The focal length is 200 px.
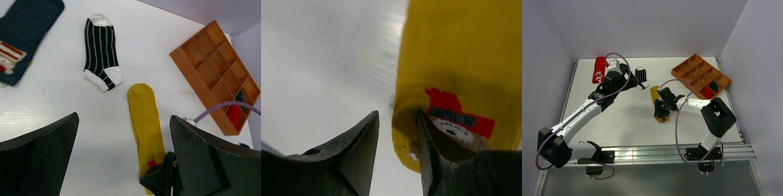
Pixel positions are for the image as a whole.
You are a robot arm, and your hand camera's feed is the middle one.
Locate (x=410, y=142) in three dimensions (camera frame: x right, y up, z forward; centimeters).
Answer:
(1.5, -3.4, 15.5)

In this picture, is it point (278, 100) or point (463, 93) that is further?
point (278, 100)

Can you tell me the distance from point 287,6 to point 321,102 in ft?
0.297

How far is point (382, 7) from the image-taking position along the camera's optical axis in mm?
126

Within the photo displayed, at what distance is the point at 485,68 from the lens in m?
0.109

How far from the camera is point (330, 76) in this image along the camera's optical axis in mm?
180

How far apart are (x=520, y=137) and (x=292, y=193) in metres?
0.128

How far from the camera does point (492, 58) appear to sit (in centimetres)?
10.6

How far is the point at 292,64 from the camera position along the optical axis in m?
0.197

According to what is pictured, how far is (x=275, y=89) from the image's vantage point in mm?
234

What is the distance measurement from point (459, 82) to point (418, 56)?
3.1cm

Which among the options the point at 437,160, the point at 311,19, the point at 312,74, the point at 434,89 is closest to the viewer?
the point at 437,160

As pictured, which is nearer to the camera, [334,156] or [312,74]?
[334,156]

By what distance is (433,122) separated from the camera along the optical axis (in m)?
0.133

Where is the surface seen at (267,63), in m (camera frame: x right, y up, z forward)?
(-0.131, 0.036, 0.216)

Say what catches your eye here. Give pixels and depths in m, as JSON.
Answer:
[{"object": "sock", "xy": [476, 47], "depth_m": 0.108}]

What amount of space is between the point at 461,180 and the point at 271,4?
0.200m

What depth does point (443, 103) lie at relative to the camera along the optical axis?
0.422 ft
